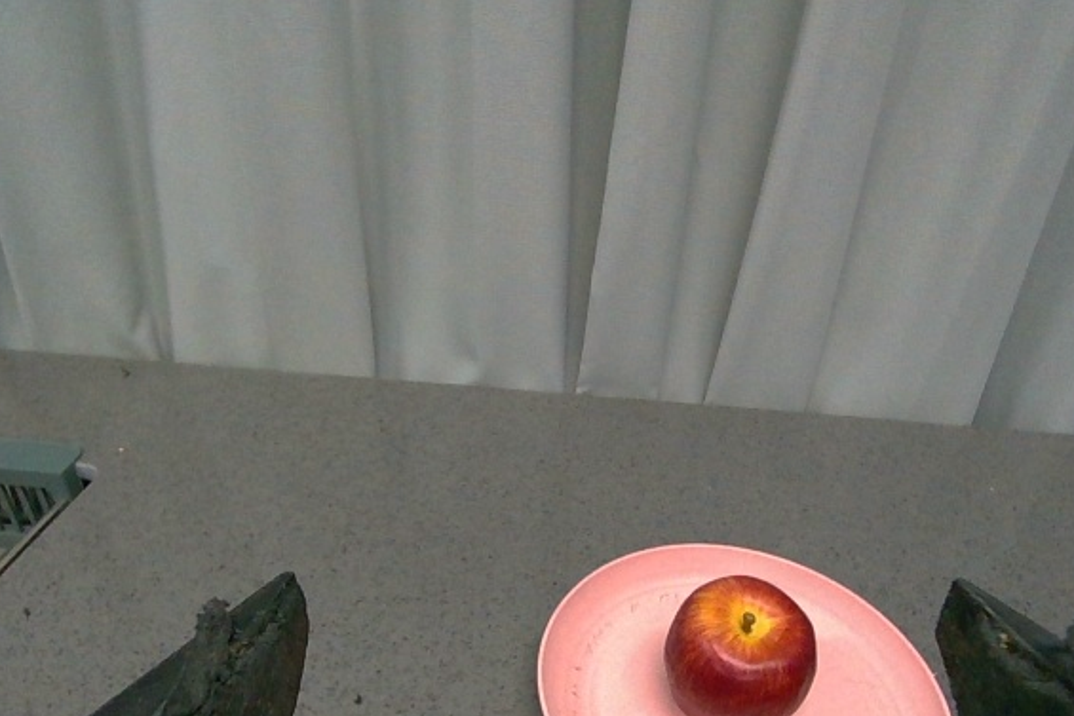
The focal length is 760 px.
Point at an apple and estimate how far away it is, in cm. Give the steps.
Location: (738, 656)
Edges: (674, 620), (807, 694)
Apparent span = √((807 − 674)² + (694 − 620)²) = 152 px
Actual span ≈ 7.6 cm
Distance from the camera = focal length × actual span / apparent span = 760 × 7.6 / 152 = 38.0 cm
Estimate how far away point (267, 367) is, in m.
0.766
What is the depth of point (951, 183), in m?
0.618
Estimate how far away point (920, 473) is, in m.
0.674
